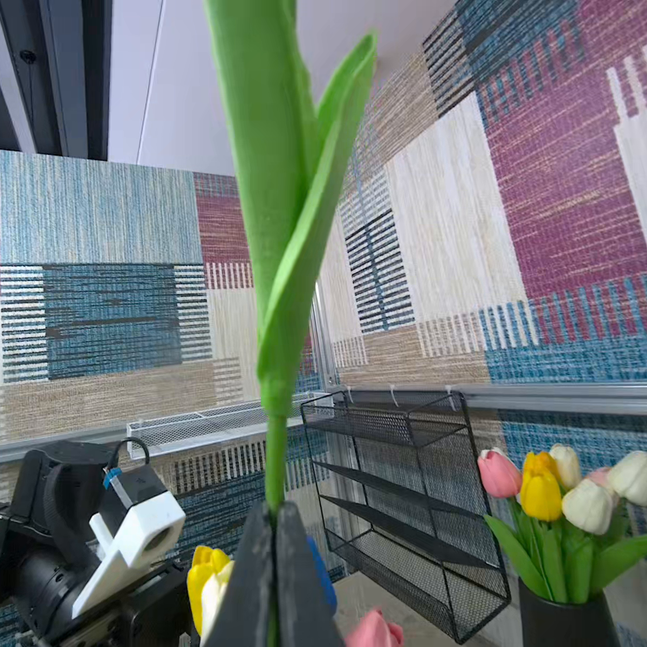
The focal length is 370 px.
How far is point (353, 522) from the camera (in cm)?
85.4
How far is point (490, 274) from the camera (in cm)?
55.7
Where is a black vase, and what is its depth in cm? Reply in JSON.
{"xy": [556, 625], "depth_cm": 34.6}
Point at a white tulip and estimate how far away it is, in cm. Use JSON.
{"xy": [635, 475], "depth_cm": 31.7}
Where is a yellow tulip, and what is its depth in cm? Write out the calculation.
Location: (538, 495)
Endpoints: (540, 453), (540, 520)
Span in pixels = 520 - 453 = 67 px
Actual span ≈ 6.5 cm
Depth = focal length * actual span / span in pixels = 370 * 6.5 / 67 = 35.9 cm
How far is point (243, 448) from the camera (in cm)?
84.4
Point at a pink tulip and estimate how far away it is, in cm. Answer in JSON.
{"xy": [499, 473], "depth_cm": 39.0}
